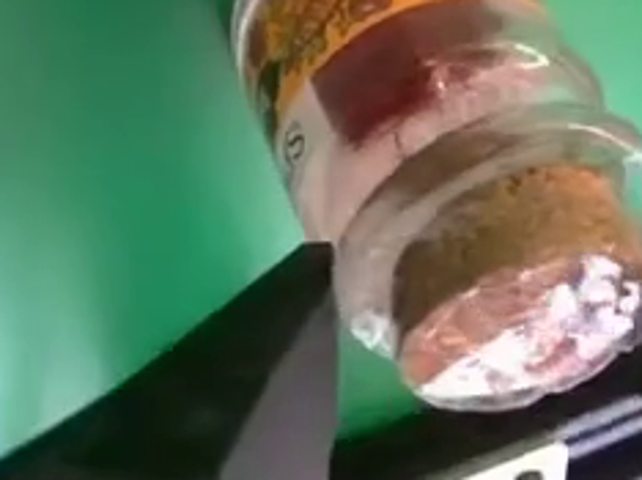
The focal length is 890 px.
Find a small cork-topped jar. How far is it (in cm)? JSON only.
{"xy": [432, 171], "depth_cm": 9.4}
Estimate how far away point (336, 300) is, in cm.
9.9
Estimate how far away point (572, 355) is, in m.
0.099
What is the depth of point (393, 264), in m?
0.095
